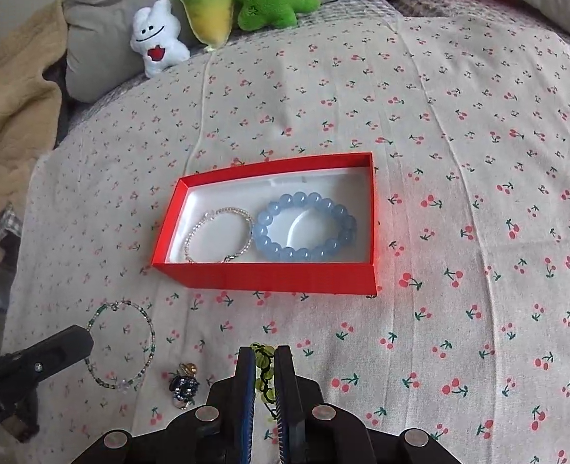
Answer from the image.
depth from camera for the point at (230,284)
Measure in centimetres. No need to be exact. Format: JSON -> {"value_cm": 25}
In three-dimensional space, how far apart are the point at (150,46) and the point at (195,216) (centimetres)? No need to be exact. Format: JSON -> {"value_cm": 51}
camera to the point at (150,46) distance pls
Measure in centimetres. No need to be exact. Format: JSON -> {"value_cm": 51}
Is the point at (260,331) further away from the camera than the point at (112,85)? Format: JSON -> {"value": false}
